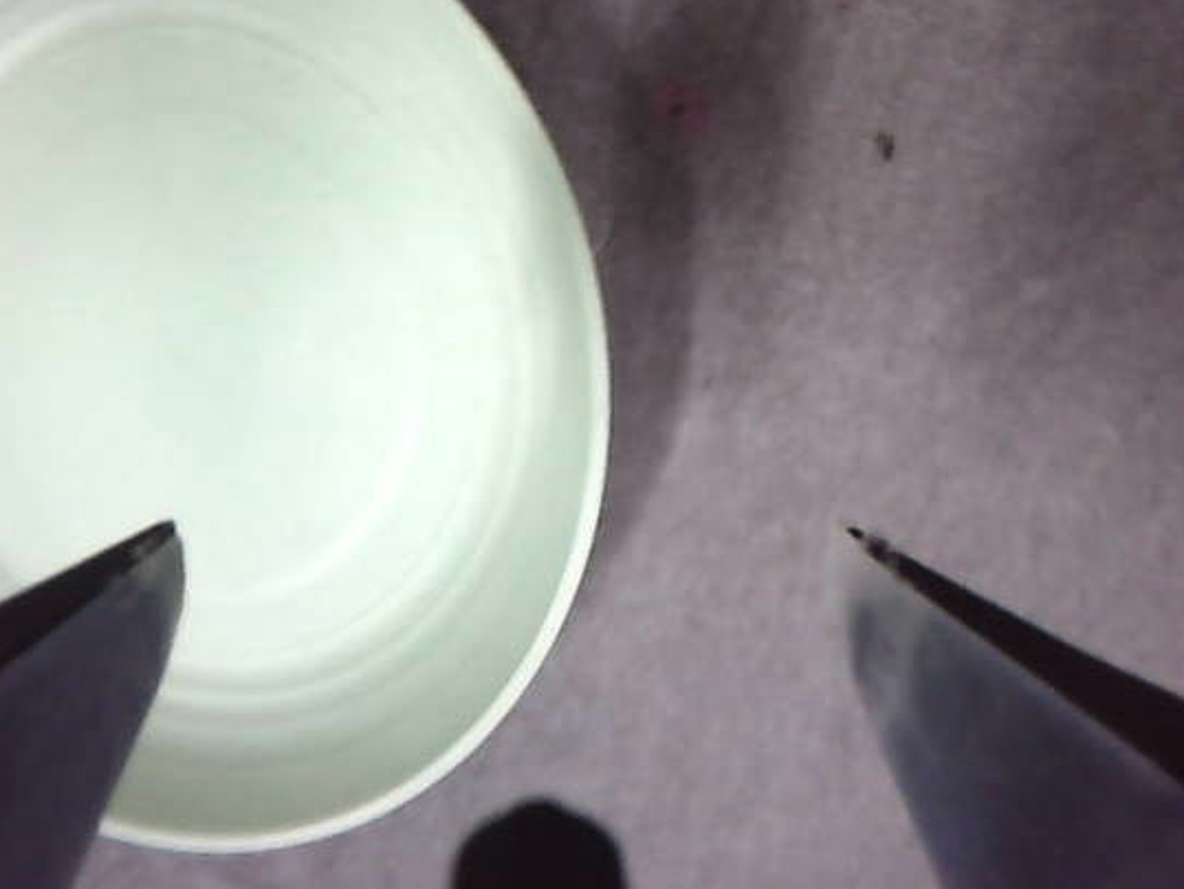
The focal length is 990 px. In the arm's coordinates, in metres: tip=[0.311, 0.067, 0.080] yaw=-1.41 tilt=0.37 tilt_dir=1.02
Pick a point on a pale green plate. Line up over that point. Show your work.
Pale green plate: at (196, 229)
Going straight down, the gripper lands at: (605, 460)
Gap right in the image ≈ -0.095 m
Gap up in the image ≈ 0.041 m
Image right, in the arm's axes = (cos(yaw), sin(yaw)) = (cos(-1.41), sin(-1.41)) = (0.160, -0.987)
Image up, in the arm's axes = (-sin(yaw), cos(yaw)) = (0.987, 0.160)
Move = gap right · image right + gap up · image up = -0.095 · (0.160, -0.987) + 0.041 · (0.987, 0.160) = (0.025, 0.100) m
Target = tip + move = (0.311, 0.067) + (0.025, 0.100) = (0.336, 0.167) m
Distance to move = √(0.025² + 0.100²) = 0.103 m
Lined up already (within 0.02 m)? 0.103 ≥ 0.02, so no
